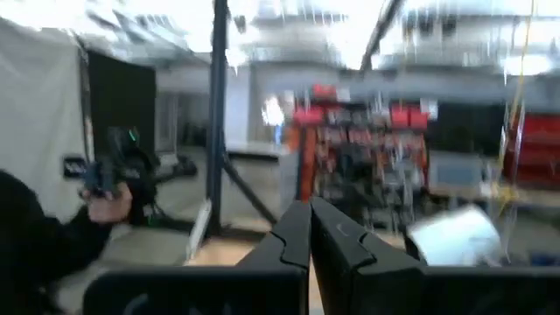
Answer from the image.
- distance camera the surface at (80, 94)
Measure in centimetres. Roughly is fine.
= 204
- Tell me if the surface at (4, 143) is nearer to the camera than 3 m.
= yep
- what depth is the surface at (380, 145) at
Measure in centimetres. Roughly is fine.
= 225
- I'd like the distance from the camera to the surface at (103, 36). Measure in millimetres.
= 3155
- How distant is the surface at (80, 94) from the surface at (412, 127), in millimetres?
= 2486
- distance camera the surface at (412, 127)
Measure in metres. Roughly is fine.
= 2.18
